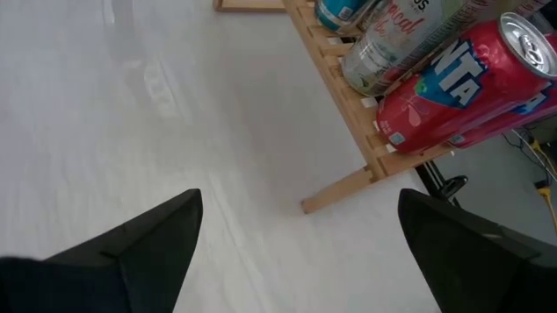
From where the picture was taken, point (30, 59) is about 35 cm away.
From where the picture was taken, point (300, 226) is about 40 cm away.
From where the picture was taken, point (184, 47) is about 45 cm away.
